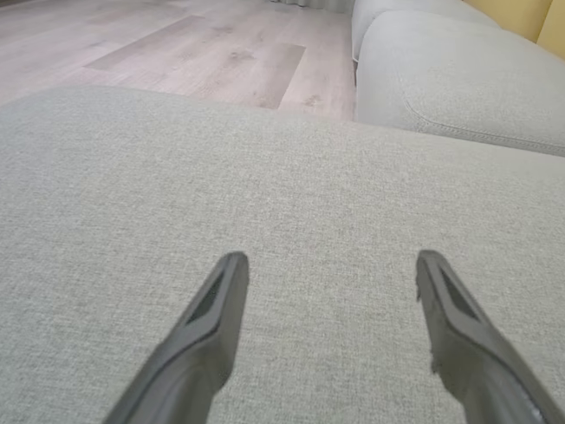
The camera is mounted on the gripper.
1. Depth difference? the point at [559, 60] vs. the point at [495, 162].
62.8 cm
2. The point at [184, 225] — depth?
26.2 cm
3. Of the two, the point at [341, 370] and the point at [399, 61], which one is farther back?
the point at [399, 61]
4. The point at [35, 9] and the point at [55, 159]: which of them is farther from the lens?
the point at [35, 9]
